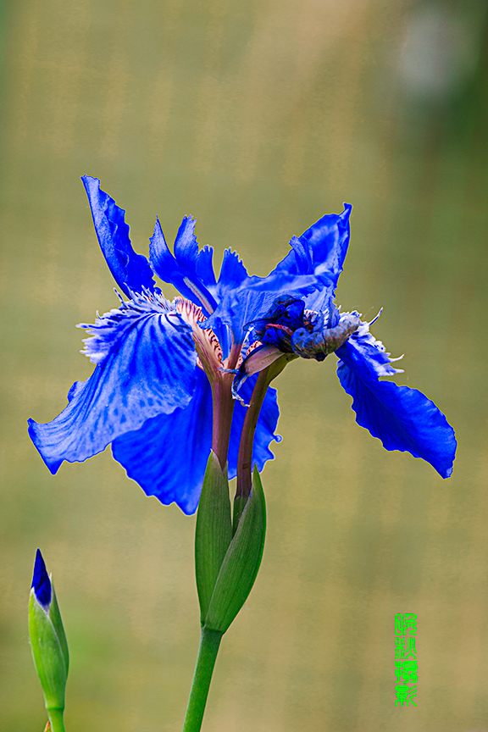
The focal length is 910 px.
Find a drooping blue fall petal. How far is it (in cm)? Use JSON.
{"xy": [122, 381], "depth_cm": 22.0}
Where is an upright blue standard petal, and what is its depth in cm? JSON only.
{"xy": [117, 241], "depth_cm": 23.8}
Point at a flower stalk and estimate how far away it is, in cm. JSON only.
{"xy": [250, 435], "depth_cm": 23.0}
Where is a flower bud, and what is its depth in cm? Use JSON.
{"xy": [47, 637], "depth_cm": 22.8}
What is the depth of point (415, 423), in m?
0.247
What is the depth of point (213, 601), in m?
0.219
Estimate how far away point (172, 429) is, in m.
0.261
